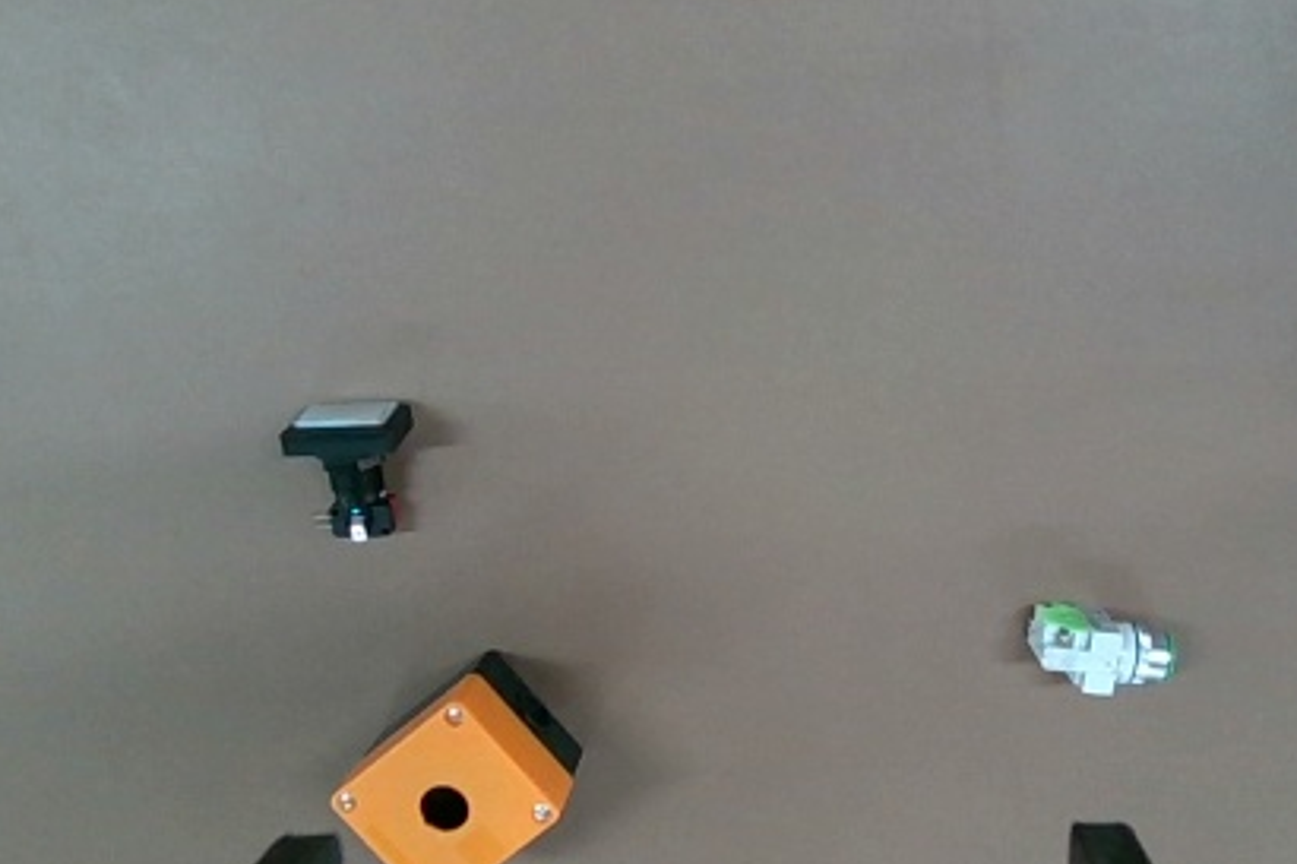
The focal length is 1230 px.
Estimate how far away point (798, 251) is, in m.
0.560
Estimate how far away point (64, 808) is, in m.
0.607
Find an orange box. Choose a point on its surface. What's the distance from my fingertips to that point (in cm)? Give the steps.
Where the fingertips would meet: at (714, 857), depth ≈ 16.4 cm
Orange box: at (460, 789), depth ≈ 53.5 cm
Forward = object depth − fingertip depth = 53.5 − 16.4 = 37.1 cm
Right of the fingertips ≈ -13.4 cm
Down from the fingertips ≈ 11.1 cm
Straight-line distance = √(forward² + right² + down²) = √(37.1² + (-13.4)² + 11.1²) = 41.0 cm
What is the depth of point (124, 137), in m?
0.551
